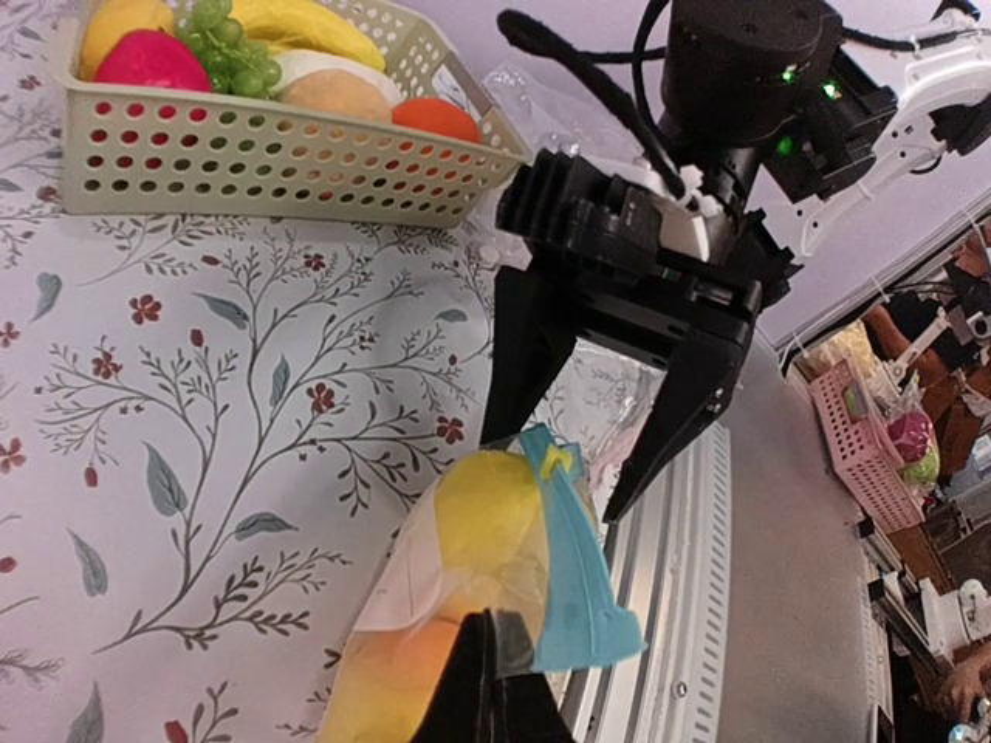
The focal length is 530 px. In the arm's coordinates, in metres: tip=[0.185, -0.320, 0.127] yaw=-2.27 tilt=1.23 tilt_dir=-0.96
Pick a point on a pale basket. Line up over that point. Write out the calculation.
Pale basket: at (149, 150)
Where the gripper would land: (301, 667)
Gap right in the image ≈ -0.139 m
Gap up in the image ≈ 0.180 m
Image right, in the arm's axes = (cos(yaw), sin(yaw)) = (cos(-2.27), sin(-2.27)) = (-0.644, -0.765)
Image up, in the arm's axes = (-sin(yaw), cos(yaw)) = (0.765, -0.644)
Move = gap right · image right + gap up · image up = -0.139 · (-0.644, -0.765) + 0.180 · (0.765, -0.644) = (0.227, -0.010) m
Target = tip + move = (0.185, -0.320) + (0.227, -0.010) = (0.412, -0.330) m
Distance to move = √(0.227² + (-0.010)²) = 0.227 m
Lined up before the move (within 0.02 m)? 0.227 ≥ 0.02, so no
